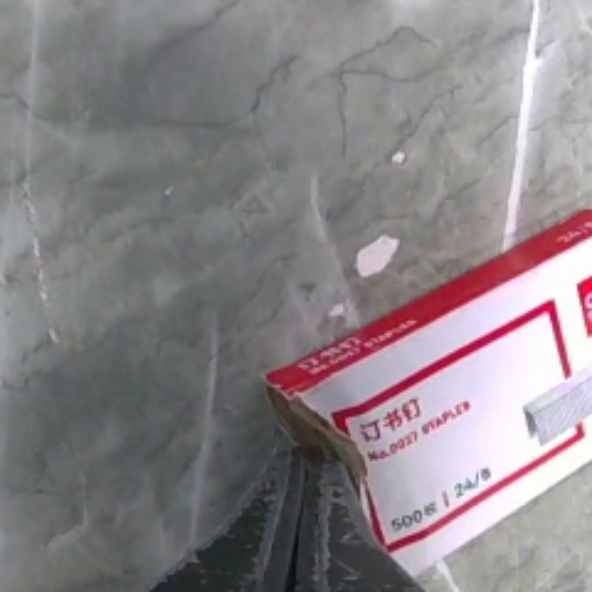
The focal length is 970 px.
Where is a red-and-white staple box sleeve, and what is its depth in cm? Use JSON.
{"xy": [467, 400], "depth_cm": 15.2}
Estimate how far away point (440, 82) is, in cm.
15.0
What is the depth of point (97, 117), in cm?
12.5
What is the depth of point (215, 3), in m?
0.129
